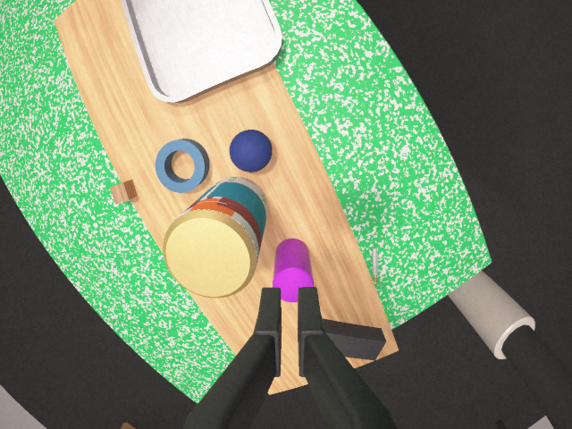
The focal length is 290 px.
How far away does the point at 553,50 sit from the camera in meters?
0.260

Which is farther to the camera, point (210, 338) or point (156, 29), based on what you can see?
point (210, 338)

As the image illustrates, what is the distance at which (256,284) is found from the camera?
13.03 inches

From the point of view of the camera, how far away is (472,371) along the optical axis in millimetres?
1643

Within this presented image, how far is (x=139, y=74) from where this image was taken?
0.258 meters

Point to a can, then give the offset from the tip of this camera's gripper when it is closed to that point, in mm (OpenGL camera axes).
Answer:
(218, 239), offset (-44, 26, -58)

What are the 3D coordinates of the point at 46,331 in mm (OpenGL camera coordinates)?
(-1821, -885, -1583)

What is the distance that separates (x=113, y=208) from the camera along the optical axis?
306 mm

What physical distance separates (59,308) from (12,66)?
6.232 feet

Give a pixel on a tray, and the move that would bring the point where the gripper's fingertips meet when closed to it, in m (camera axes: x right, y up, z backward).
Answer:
[201,43], offset (-0.085, 0.210, -0.124)

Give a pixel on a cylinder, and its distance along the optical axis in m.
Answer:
(292, 268), 0.248 m

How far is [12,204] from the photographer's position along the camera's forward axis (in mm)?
1275

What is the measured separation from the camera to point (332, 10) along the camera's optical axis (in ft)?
0.790

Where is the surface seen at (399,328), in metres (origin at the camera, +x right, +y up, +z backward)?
(0.635, -0.640, -1.484)

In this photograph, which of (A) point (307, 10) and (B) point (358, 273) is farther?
(B) point (358, 273)

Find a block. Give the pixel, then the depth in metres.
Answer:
(356, 339), 0.324 metres

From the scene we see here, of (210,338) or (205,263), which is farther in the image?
(210,338)

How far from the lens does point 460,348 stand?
1556 millimetres

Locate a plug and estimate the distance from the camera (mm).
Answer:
(374, 264), 317 mm

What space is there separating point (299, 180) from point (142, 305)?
0.262 m

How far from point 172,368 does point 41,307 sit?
1.980 m

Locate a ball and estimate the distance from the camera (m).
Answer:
(250,150), 0.246 m

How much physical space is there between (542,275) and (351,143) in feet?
6.677
